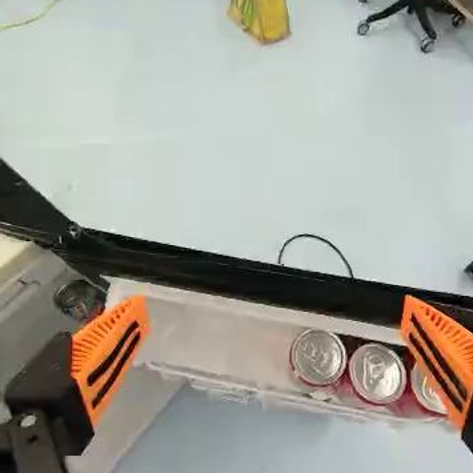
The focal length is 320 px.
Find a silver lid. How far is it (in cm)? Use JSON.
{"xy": [376, 368], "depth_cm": 30.5}
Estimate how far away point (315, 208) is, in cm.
129.4
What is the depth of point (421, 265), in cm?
117.2
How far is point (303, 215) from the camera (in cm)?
127.7
